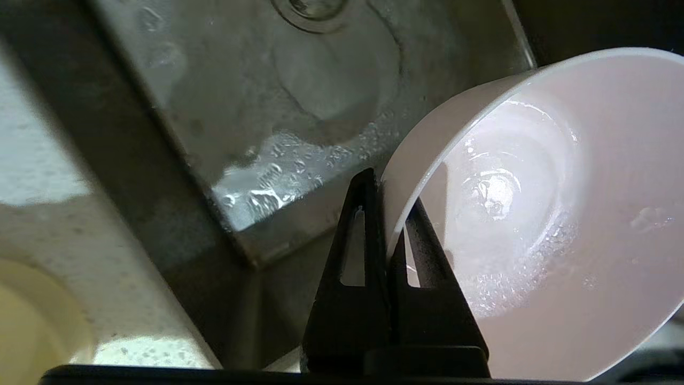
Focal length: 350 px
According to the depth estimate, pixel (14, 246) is 7.0 in from the camera.
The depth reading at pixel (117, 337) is 7.6 in.
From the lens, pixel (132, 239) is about 7.9 in away.
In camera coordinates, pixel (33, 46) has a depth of 8.4 in.
